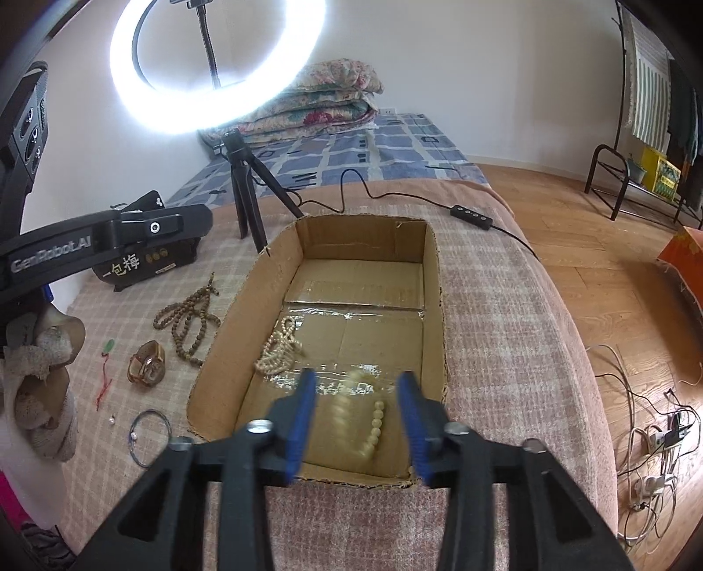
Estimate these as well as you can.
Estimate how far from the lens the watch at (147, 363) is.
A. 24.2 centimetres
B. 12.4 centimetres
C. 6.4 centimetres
A
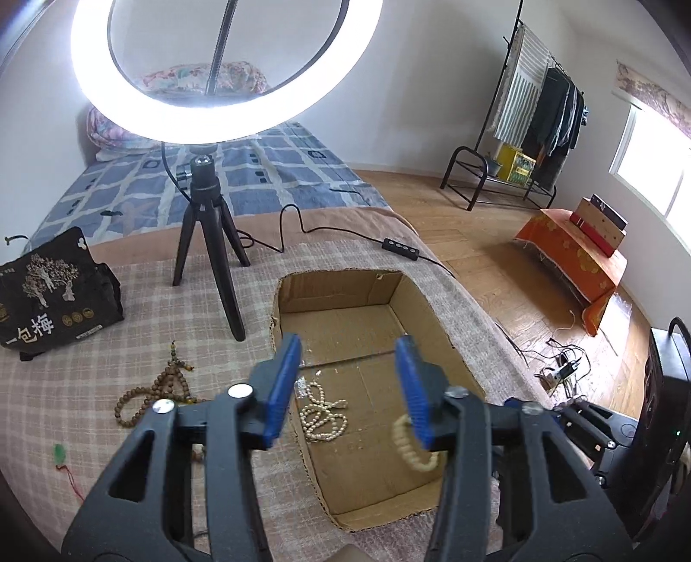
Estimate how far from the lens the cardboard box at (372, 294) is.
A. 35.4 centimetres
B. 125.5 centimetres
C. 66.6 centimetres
A
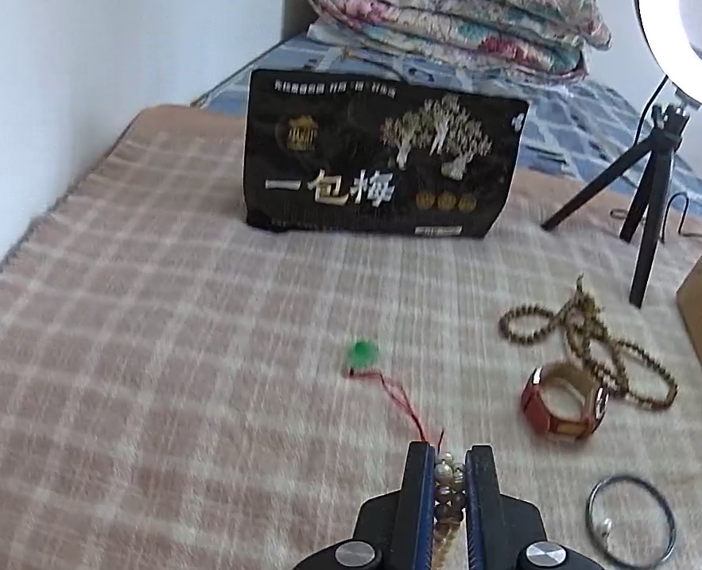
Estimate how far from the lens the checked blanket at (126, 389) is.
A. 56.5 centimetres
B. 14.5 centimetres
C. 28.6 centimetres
C
